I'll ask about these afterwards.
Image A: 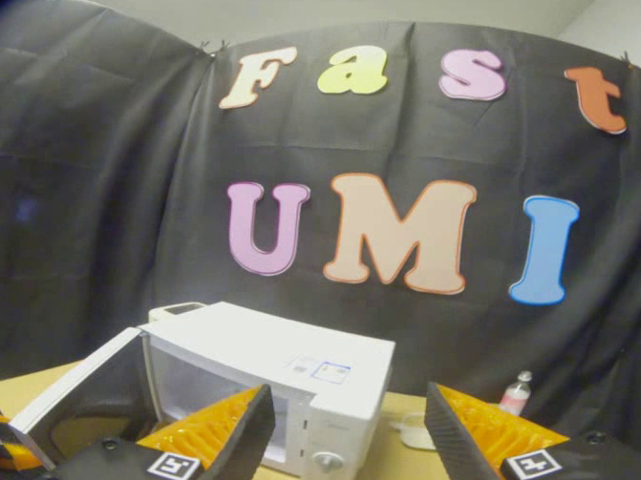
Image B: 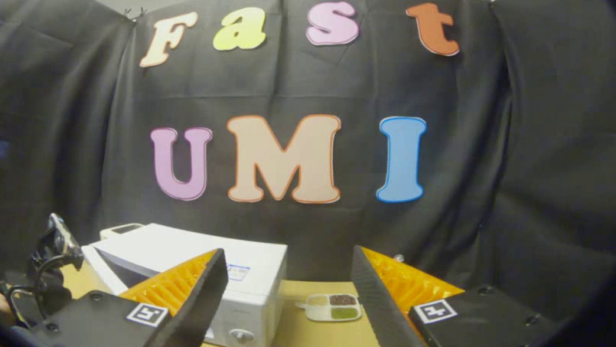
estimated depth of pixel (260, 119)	78.7 centimeters
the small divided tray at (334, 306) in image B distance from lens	63.2 centimeters
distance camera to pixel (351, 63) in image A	83.3 centimeters
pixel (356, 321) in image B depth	57.0 centimeters
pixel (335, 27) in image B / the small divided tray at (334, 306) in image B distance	105.7 centimeters
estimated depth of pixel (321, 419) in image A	31.6 centimeters
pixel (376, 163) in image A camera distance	79.5 centimeters
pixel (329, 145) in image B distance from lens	78.2 centimeters
